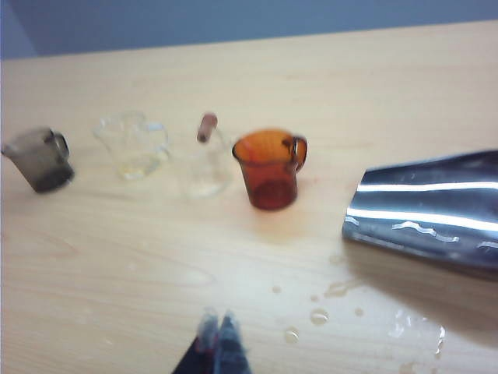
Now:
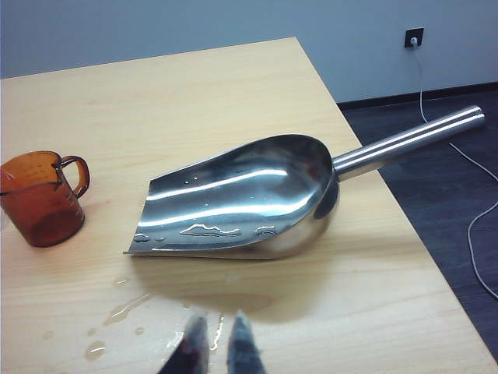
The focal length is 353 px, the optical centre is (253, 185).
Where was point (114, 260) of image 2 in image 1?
[327, 238]
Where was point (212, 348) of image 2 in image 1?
[434, 352]
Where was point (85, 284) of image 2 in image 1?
[303, 253]
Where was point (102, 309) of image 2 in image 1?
[321, 281]
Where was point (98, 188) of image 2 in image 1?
[304, 165]
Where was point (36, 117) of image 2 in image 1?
[242, 86]
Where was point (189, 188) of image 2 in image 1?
[404, 187]
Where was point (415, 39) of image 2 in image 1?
out of view
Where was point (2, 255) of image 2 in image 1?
[231, 210]
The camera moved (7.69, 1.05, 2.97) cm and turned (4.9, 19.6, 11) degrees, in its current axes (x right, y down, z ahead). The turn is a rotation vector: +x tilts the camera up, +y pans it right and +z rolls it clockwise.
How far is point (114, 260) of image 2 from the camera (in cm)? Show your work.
In image 1: (327, 238)
Lens distortion: small
Corrected for the turn = (327, 238) rotated by (-4.9, -19.6, -11) degrees = (217, 265)
Disparity in x = 217 - 114 = 103 px
Pixels from centre = 217 - 253 = -36 px
Depth = (focal length · move right - pixels from centre · move ahead) / disparity = (353 · 7.69 - (-36) · 2.97) / 103 = (2714.57 - (-106.92)) / 103 = 2821.49 / 103 = 27.4 cm
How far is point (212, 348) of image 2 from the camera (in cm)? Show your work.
In image 1: (434, 352)
Lens distortion: small
Corrected for the turn = (434, 352) rotated by (-4.9, -19.6, -11) degrees = (332, 344)
Disparity in x = 332 - 212 = 120 px
Pixels from centre = 332 - 253 = 79 px
Depth = (focal length · move right - pixels from centre · move ahead) / disparity = (353 · 7.69 - 79 · 2.97) / 120 = (2714.57 - 234.63) / 120 = 2479.94 / 120 = 20.7 cm
